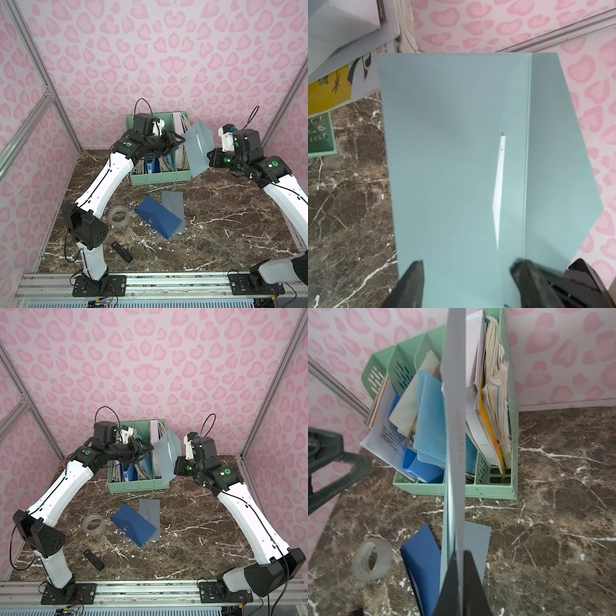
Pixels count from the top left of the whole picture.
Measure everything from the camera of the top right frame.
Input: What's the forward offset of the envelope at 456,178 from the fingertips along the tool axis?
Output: 0.070 meters
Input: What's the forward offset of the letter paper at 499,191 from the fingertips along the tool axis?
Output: 0.068 meters
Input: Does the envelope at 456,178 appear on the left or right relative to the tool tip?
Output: left
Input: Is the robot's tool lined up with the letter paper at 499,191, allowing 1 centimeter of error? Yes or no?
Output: no
